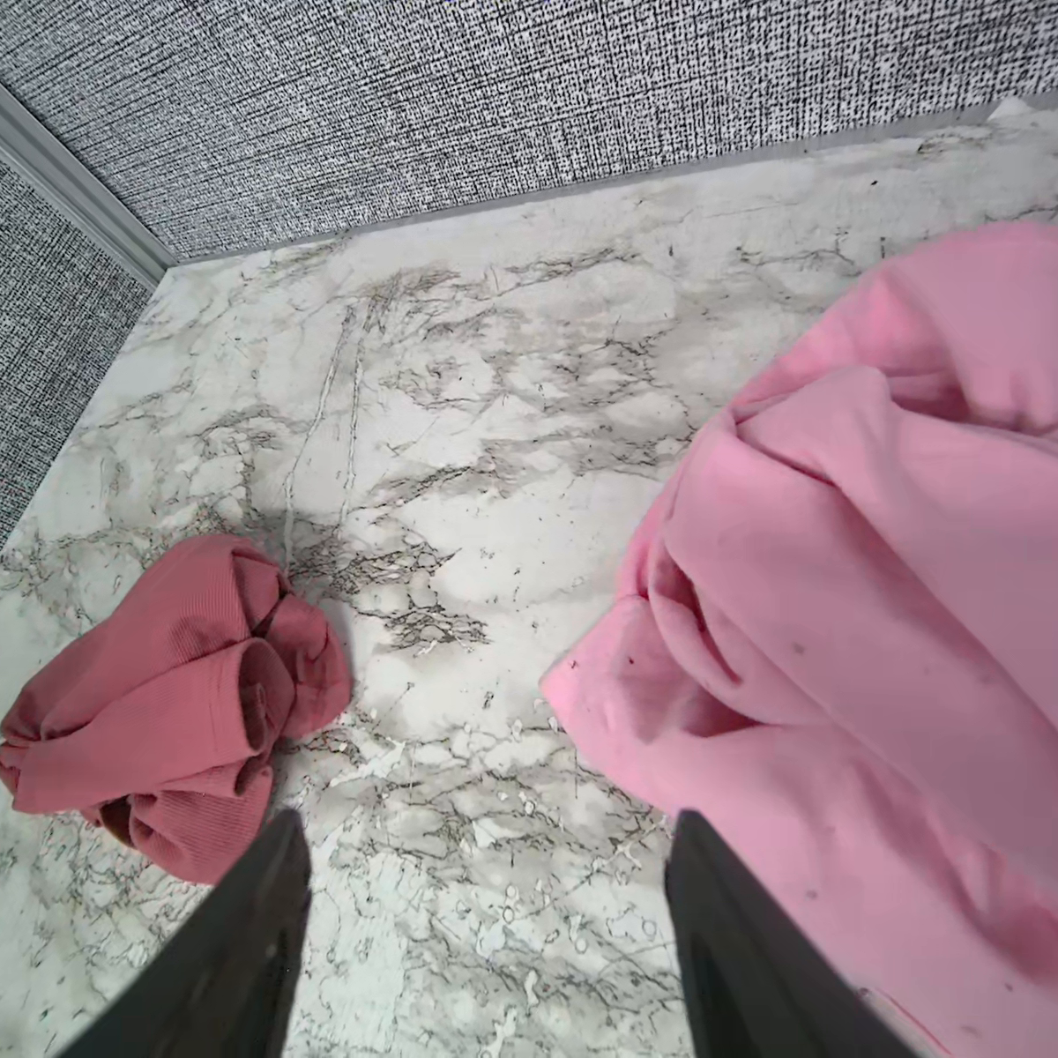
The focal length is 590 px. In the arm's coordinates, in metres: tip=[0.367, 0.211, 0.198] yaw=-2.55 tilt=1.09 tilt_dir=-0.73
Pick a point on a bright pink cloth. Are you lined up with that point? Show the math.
Bright pink cloth: pixel (906, 596)
Where the gripper would land if it went straight down: (679, 883)
Gap right in the image: about 0.087 m
Gap up in the image: about 0.060 m
Image right, in the arm's axes = (cos(yaw), sin(yaw)) = (cos(-2.55), sin(-2.55)) = (-0.830, -0.558)
Image up, in the arm's axes = (-sin(yaw), cos(yaw)) = (0.558, -0.830)
Move = gap right * image right + gap up * image up = 0.087 * (-0.830, -0.558) + 0.060 * (0.558, -0.830) = (-0.039, -0.098) m
Target = tip + move = (0.367, 0.211) + (-0.039, -0.098) = (0.328, 0.113) m
Length of the move = sqrt((-0.039)^2 + (-0.098)^2) = 0.105 m
Lined up (within 0.02 m)? 0.105 >= 0.02, so no
